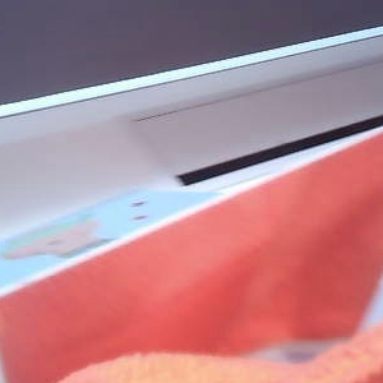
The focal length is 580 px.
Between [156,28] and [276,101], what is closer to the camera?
[156,28]

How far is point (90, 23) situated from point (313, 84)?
0.283 metres

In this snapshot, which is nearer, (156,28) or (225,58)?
(156,28)

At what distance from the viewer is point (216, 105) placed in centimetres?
60.2

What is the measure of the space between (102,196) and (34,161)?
2.72 inches

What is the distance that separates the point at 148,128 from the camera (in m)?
0.555

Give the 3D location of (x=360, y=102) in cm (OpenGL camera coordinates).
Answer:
(18.7, 9.9, -65.8)

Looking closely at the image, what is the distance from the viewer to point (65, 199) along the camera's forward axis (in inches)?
18.45

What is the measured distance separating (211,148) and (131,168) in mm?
85

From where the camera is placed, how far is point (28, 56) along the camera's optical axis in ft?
1.586

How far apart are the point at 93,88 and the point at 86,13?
86 mm

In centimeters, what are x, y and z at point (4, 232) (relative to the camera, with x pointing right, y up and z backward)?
(-14.2, -3.1, -43.3)

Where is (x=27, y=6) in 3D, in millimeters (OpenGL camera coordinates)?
(-129, 145, -452)

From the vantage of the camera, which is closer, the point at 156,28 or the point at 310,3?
the point at 156,28

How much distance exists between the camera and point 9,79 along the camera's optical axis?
1.602ft

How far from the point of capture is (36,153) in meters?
0.501

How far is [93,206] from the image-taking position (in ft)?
1.535

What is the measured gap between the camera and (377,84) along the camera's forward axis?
69.3 cm

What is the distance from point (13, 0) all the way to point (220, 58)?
252 millimetres

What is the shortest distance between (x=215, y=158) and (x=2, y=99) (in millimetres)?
198

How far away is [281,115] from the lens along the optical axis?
61.0 centimetres
